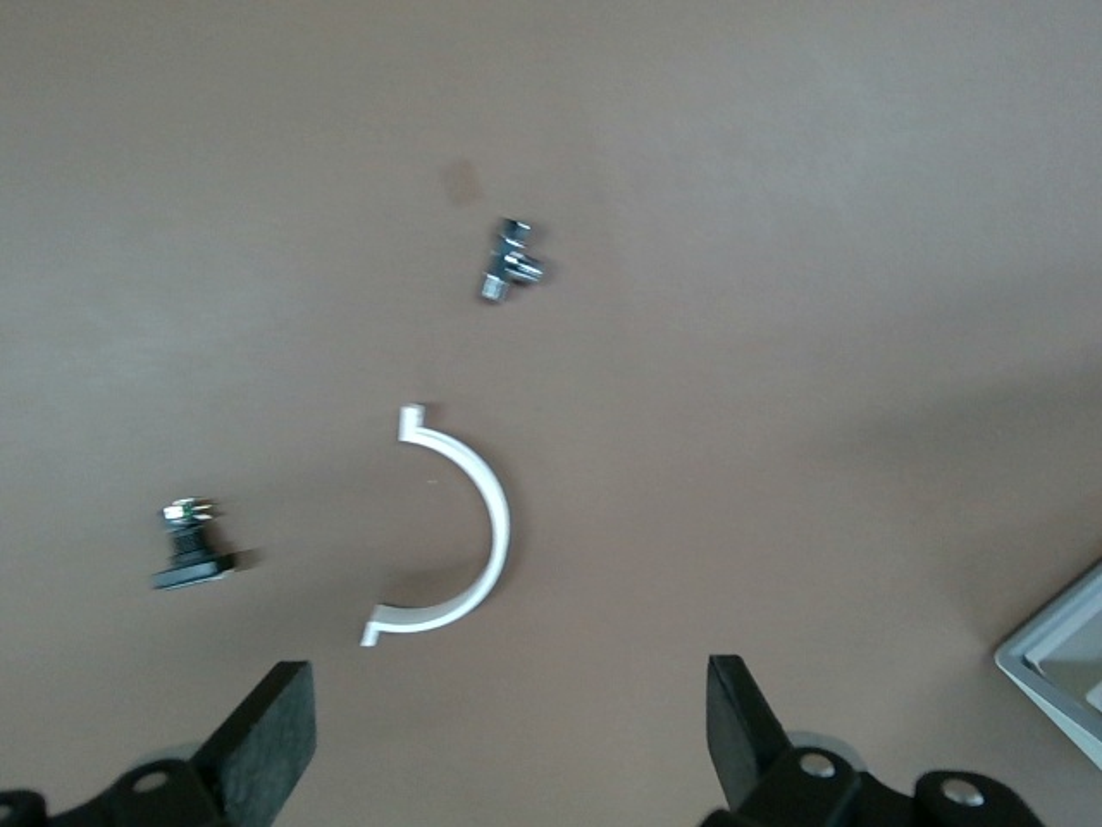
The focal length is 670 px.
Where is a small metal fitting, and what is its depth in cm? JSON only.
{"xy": [510, 267], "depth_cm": 46.8}
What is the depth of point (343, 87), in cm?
46.2
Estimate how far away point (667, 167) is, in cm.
47.3
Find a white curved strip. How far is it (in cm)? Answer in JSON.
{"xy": [388, 619], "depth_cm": 51.6}
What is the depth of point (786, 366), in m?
0.498
